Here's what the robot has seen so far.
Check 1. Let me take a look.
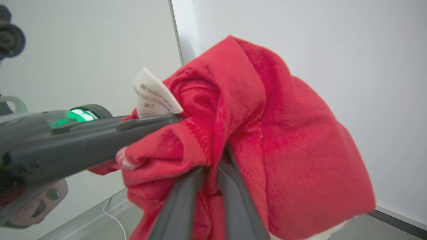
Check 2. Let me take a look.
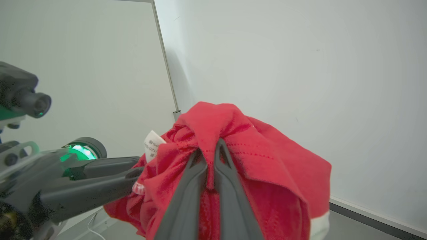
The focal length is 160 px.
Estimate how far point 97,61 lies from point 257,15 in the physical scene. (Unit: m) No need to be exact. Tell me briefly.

Roughly 0.60 meters.

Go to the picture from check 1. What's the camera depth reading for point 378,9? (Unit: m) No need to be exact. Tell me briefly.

Approximately 0.37 meters.

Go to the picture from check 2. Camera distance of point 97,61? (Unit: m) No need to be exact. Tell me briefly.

0.57 meters or so.

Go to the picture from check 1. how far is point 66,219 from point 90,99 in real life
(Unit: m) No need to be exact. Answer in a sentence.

It's about 0.43 meters.

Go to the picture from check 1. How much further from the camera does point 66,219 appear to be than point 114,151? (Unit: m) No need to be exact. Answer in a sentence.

Point 66,219 sits 0.47 meters further back.

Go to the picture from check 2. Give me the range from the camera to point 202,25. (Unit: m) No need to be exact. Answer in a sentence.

It's roughly 0.79 meters from the lens.

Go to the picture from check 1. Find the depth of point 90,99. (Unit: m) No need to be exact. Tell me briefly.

0.55 meters or so.

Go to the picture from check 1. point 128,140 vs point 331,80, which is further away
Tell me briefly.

Probably point 331,80.

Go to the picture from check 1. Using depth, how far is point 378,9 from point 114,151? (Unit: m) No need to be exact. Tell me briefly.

0.63 meters or so.

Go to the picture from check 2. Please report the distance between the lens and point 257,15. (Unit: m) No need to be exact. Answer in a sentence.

It's 0.58 meters away.

